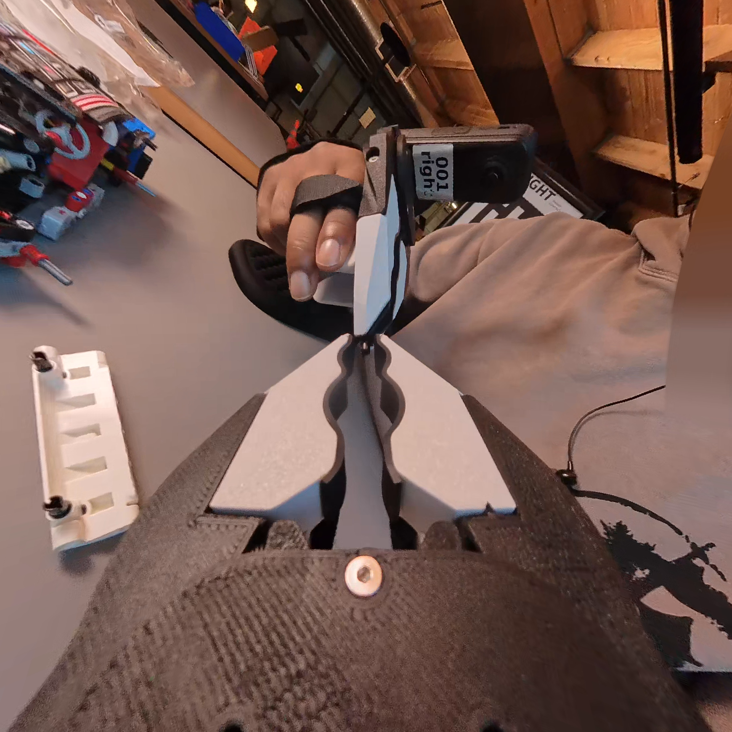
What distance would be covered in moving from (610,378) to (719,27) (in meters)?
4.060

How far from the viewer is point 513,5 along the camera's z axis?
2.875 meters

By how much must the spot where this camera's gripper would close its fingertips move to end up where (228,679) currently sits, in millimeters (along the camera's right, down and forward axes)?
(-18, 55, -113)

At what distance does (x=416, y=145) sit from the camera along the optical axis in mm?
218

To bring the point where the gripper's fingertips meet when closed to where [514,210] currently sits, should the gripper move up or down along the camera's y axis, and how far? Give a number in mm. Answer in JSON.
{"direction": "up", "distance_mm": 338}

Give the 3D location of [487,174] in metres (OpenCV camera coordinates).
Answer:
(0.083, -0.131, 0.211)

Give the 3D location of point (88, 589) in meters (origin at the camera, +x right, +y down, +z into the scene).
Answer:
(-0.097, 0.078, 0.107)

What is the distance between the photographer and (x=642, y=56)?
103.73 inches

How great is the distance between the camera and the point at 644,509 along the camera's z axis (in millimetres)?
203

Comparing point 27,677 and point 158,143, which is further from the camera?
point 158,143

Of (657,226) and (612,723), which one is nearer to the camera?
(612,723)

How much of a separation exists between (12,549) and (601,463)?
31.1 cm

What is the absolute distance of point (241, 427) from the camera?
8.4 centimetres

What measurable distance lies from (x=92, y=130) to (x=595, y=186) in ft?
18.373

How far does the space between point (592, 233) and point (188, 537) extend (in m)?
0.436

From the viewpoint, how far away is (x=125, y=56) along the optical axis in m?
0.376

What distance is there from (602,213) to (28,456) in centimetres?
84.6

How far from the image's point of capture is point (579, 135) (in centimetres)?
366.0

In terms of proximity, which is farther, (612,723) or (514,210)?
(514,210)

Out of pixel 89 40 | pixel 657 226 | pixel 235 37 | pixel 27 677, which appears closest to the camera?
pixel 27 677

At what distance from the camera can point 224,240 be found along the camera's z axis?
352 mm

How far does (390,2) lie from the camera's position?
16.086 ft

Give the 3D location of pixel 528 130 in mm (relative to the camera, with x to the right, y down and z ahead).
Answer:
(102, -149, 194)

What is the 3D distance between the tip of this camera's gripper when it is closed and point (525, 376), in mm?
185

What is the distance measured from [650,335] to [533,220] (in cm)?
21.9

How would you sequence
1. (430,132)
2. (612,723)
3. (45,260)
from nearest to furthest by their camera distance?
(612,723)
(45,260)
(430,132)

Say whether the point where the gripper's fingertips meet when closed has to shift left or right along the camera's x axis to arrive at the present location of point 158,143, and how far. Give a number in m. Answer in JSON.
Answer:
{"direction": "left", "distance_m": 0.268}
